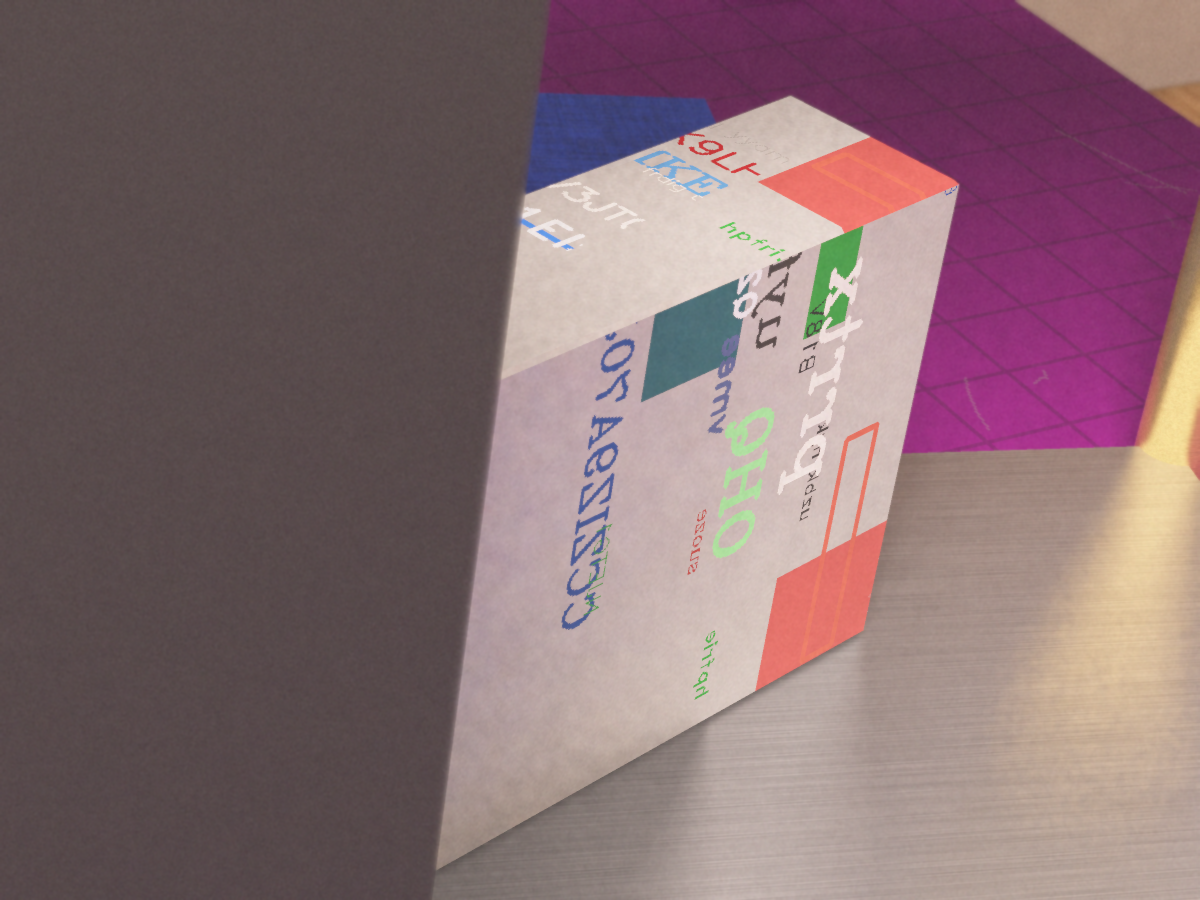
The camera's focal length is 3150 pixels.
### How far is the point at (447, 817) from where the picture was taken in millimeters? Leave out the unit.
507

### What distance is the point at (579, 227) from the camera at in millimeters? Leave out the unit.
503

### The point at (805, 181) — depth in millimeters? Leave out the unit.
527

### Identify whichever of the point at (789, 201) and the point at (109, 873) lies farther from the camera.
point at (789, 201)

